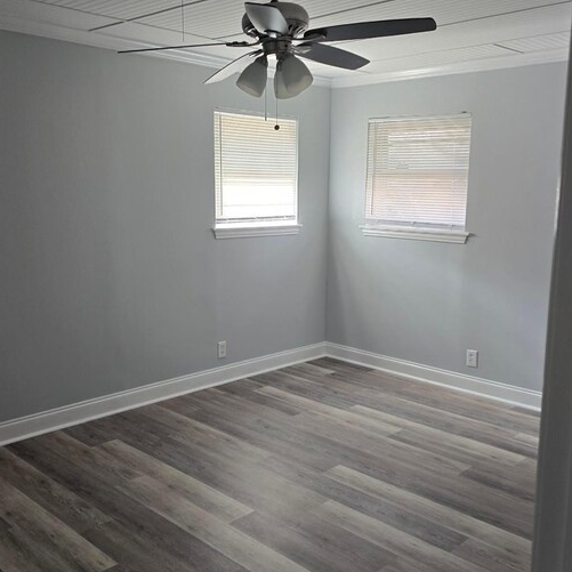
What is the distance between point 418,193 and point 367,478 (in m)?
2.53

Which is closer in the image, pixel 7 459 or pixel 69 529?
pixel 69 529

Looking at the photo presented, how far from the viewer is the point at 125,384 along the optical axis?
4.52m

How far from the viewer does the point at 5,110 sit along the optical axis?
12.2 feet

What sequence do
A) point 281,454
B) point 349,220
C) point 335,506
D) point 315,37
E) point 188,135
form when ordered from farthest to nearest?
point 349,220 → point 188,135 → point 281,454 → point 335,506 → point 315,37

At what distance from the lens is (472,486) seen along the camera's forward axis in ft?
11.5

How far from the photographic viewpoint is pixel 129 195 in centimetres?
437

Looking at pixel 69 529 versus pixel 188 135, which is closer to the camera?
pixel 69 529

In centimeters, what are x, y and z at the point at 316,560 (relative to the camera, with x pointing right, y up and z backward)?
(13, -117, -279)

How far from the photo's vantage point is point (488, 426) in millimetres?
4406

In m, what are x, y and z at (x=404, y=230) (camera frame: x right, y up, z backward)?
(0.95, 0.45, -5.35)

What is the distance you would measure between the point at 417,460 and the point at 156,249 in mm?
2223

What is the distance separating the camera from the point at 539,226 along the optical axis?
4591 millimetres

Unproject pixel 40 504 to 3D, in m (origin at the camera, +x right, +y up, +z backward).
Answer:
(-1.21, -1.07, -3.18)

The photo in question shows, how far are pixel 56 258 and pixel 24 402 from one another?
2.98 ft

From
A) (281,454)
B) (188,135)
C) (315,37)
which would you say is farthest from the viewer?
(188,135)

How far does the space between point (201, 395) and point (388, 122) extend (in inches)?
103

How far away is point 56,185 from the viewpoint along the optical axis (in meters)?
3.99

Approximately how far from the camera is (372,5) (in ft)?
11.0

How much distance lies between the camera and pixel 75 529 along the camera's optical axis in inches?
117

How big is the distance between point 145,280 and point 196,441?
47.4 inches

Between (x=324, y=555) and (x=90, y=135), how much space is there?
284cm

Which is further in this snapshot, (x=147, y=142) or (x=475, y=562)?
(x=147, y=142)
